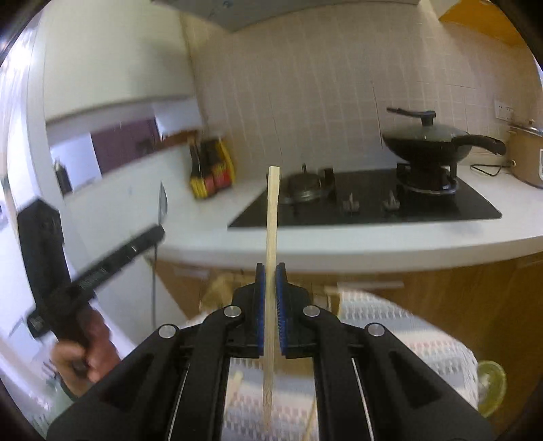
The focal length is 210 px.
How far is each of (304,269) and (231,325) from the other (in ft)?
1.13

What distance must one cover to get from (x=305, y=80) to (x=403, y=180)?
56.4 centimetres

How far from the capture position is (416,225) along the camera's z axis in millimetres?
354

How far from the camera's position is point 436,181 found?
449mm

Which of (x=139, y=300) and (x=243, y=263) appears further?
(x=139, y=300)

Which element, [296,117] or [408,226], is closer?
[408,226]

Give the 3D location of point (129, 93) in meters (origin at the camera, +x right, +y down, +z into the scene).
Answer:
(-0.530, -0.476, 0.539)

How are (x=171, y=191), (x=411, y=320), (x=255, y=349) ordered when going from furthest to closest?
(x=171, y=191) → (x=411, y=320) → (x=255, y=349)

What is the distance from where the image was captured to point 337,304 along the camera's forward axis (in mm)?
221

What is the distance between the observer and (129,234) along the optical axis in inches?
23.30

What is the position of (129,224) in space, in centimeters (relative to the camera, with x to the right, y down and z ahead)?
(-48.0, 1.3, 59.4)

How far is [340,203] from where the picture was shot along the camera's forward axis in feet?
1.70

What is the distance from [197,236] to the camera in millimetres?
543

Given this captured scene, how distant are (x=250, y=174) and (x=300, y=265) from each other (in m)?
0.72

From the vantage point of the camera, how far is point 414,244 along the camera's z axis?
0.31m

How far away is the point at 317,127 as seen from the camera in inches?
31.87

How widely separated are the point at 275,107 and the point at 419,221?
74.1 cm

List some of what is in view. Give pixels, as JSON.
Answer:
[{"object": "patterned cloth", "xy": [390, 326]}]
